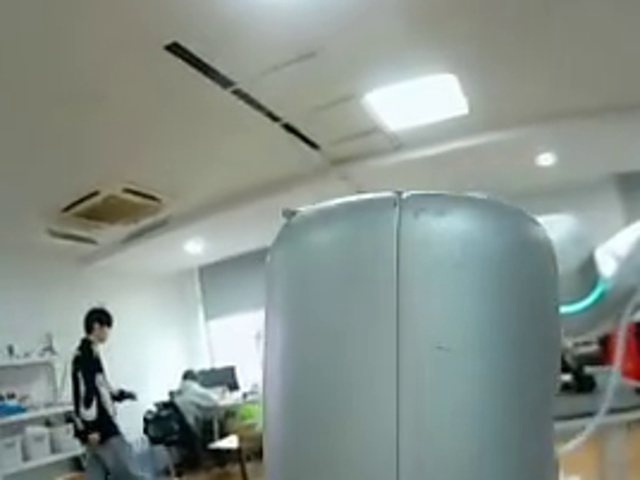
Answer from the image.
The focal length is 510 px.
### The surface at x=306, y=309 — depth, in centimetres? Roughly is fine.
8 cm

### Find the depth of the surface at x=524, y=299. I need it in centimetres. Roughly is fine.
7 cm

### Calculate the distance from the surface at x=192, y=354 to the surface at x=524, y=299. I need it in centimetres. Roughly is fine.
627 cm

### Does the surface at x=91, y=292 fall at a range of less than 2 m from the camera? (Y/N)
N

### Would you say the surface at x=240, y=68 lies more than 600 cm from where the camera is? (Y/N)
N

